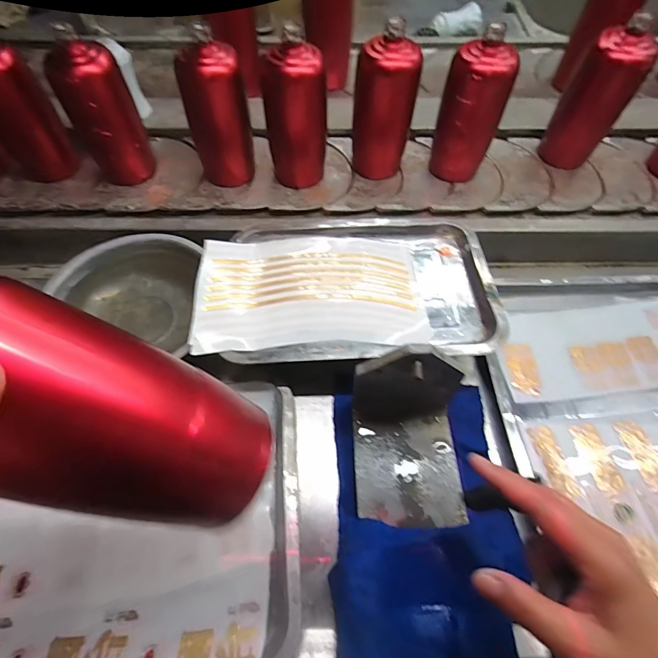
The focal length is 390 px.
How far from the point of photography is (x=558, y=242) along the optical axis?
592 mm

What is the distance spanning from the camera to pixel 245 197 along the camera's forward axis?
55.8 cm

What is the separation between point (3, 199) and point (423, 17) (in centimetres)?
88.6

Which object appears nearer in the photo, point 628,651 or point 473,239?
point 628,651

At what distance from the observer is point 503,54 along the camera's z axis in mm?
464

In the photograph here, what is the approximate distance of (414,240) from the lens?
49.2 centimetres

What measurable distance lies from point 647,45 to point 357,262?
45.2cm

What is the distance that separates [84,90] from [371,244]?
1.320 feet

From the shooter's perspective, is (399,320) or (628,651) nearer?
(628,651)

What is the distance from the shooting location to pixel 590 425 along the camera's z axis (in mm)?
409

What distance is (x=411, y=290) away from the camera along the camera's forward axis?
1.479ft

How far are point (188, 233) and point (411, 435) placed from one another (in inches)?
14.36

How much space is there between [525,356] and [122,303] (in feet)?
1.603

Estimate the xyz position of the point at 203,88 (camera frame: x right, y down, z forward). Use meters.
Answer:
(-0.154, -0.295, 0.472)

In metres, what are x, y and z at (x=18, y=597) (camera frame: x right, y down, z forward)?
(-0.261, 0.225, 0.324)

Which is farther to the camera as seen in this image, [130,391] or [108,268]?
[108,268]

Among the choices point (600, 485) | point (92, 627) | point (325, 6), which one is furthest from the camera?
point (325, 6)

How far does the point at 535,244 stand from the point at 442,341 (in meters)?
0.326

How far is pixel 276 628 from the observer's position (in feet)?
1.021

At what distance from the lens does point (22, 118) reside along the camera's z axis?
0.527 meters

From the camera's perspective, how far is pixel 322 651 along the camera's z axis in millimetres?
305

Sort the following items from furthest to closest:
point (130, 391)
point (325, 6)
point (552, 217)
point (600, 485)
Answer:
1. point (325, 6)
2. point (552, 217)
3. point (600, 485)
4. point (130, 391)

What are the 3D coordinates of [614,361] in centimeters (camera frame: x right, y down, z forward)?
(33.2, 3.8, 44.9)
